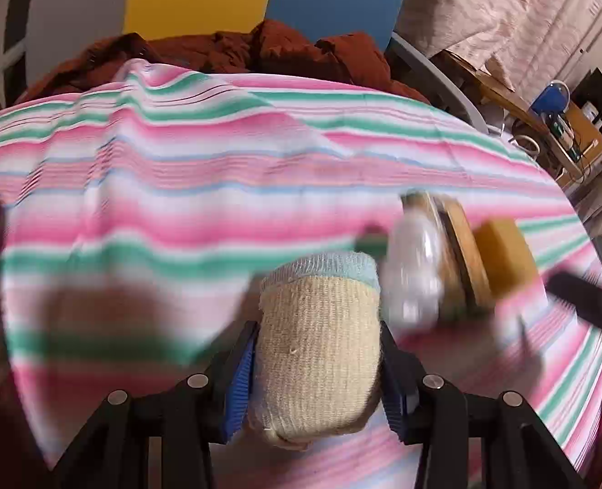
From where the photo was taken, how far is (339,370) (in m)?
0.081

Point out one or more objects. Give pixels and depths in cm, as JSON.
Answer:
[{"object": "rolled sock", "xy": [318, 344], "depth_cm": 8.5}]

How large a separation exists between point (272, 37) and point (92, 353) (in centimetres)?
55.0

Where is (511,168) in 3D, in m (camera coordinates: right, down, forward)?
(0.323, -0.121, 0.332)

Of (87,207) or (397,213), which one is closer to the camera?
(87,207)

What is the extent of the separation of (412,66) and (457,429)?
2.593 feet

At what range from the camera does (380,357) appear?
3.46 inches

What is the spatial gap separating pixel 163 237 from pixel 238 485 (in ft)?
0.422

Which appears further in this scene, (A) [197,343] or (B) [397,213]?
(B) [397,213]

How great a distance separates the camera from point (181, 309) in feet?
0.400

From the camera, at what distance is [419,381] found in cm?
7.3

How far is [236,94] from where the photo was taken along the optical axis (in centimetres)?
20.5

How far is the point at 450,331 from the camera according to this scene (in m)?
0.160

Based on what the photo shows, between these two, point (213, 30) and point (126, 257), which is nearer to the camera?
point (126, 257)

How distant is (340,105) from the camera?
0.830 feet

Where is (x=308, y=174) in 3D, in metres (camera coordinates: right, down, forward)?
(0.005, -0.049, 0.190)

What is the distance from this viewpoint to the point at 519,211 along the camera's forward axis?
0.274 metres

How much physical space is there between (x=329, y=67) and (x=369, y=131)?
132mm
